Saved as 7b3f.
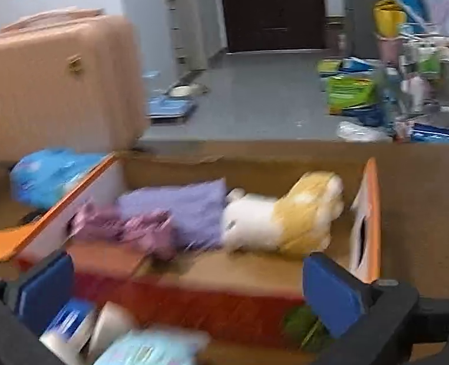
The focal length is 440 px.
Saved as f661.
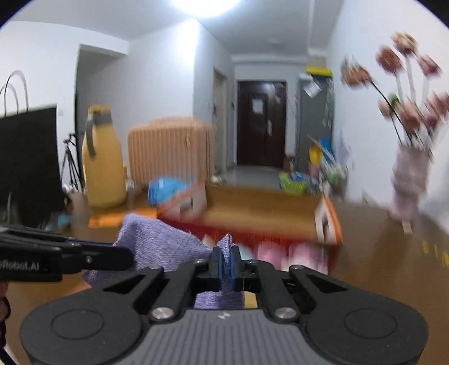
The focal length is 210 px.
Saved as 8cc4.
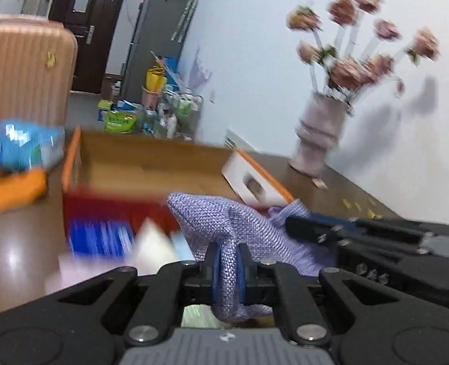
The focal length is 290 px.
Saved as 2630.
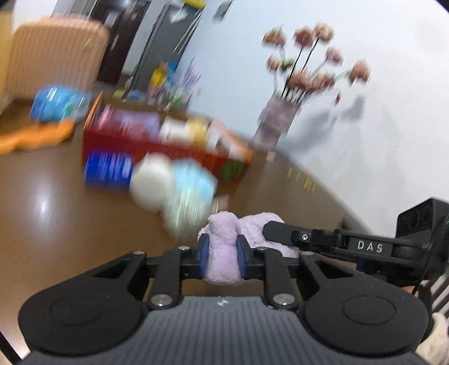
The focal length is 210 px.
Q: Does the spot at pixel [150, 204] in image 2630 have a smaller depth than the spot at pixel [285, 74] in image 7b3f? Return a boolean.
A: True
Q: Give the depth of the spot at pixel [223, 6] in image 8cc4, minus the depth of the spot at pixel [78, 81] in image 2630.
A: 1669 millimetres.
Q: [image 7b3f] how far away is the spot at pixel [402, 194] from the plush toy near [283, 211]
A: ~200 millimetres.
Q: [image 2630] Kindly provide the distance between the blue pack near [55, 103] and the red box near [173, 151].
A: ~316 millimetres.
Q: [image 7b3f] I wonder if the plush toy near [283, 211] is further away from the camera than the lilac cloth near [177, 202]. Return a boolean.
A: False
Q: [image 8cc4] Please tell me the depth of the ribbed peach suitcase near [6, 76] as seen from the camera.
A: ~410 millimetres.
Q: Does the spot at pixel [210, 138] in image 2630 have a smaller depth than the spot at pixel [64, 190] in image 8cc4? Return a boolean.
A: False
